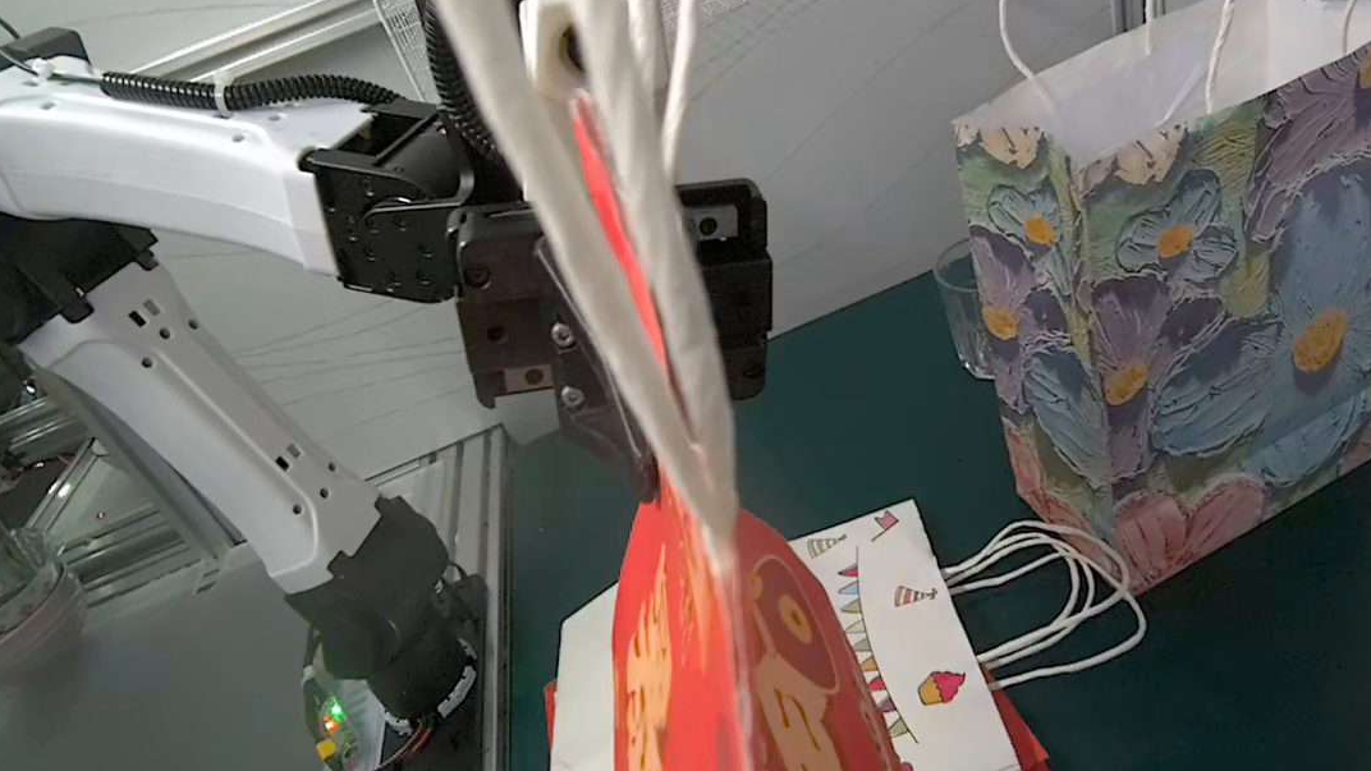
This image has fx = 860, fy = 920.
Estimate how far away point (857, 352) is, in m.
0.822
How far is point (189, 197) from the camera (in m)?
0.380
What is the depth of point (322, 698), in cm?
59.5
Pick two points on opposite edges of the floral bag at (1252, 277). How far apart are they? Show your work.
Real span ≈ 29.6 cm
Edge pixels: (1123, 33), (1353, 467)
Span in pixels = √((1353 - 1123)² + (467 - 33)²) = 491 px
